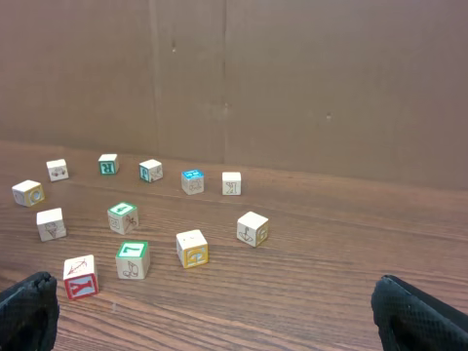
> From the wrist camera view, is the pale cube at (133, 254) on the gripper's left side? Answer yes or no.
Yes.
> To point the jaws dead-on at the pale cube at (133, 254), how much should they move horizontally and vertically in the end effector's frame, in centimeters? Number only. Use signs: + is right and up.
[-9.9, -15.2]
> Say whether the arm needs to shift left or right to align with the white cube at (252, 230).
right
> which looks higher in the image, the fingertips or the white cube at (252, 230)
The white cube at (252, 230).
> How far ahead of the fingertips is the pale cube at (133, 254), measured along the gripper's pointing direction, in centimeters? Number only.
20.4
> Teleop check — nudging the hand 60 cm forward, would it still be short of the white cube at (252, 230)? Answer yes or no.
No.
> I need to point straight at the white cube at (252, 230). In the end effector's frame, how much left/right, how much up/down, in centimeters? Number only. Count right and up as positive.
[3.5, -16.0]
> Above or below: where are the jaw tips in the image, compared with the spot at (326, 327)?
Above.
